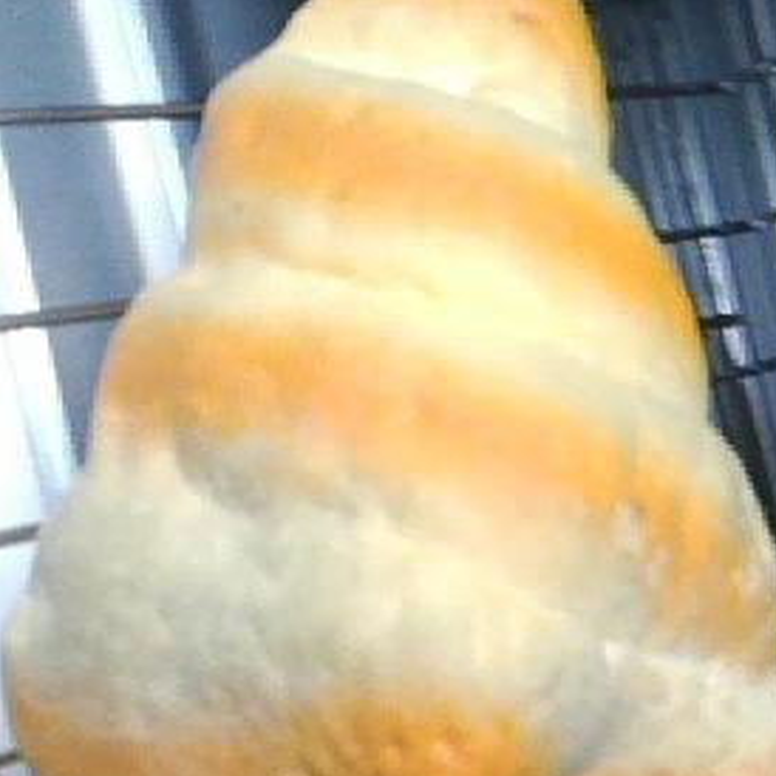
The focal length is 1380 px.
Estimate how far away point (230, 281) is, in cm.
12.4
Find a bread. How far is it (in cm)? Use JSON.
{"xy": [406, 536], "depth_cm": 11.0}
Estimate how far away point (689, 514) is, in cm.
12.3
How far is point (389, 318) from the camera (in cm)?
11.8
